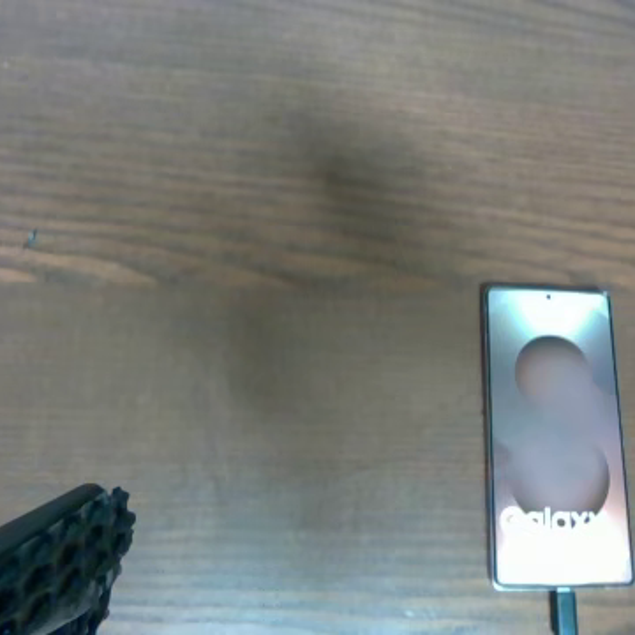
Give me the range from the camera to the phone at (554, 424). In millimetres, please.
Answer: Approximately 317 mm.
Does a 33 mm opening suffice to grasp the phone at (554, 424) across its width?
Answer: No.
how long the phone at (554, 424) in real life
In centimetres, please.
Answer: Approximately 16.2 cm.
